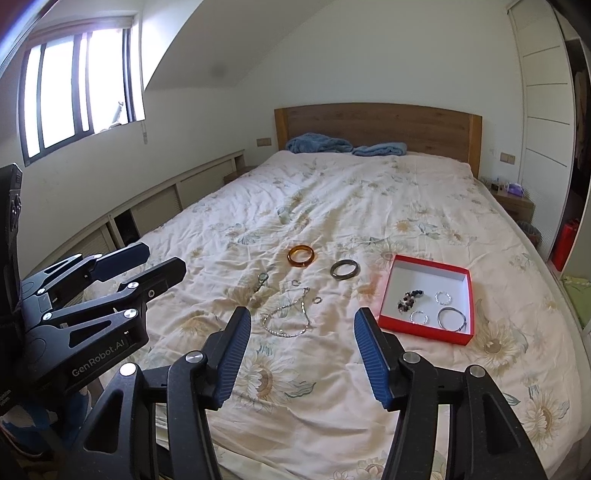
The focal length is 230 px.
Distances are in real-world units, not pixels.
As the crow flies, point (251, 408) to point (332, 395) is 13.0 centimeters.
The depth at point (332, 395) is 31.2 centimeters.
Ranking point (141, 95) and point (494, 335) by depth, the farther comes out as point (141, 95).
Comparing how far point (335, 151) and point (251, 408) are from the camera, the nearer is point (251, 408).
